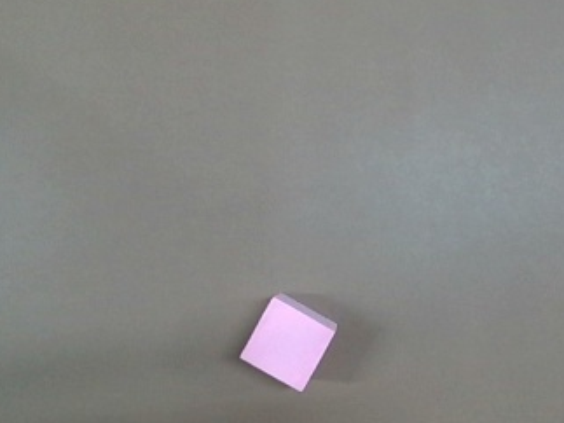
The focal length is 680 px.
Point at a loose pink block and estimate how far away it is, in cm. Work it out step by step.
Pixel: (288, 343)
Endpoints: (270, 377), (308, 306)
Apparent size = √((308 - 270)² + (377 - 306)²) = 81 px
True size ≈ 6.8 cm
Distance = focal length × true size / apparent size = 680 × 6.8 / 81 = 57.1 cm
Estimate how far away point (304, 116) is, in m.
0.645
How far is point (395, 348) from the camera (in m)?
0.645
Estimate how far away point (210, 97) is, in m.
0.643
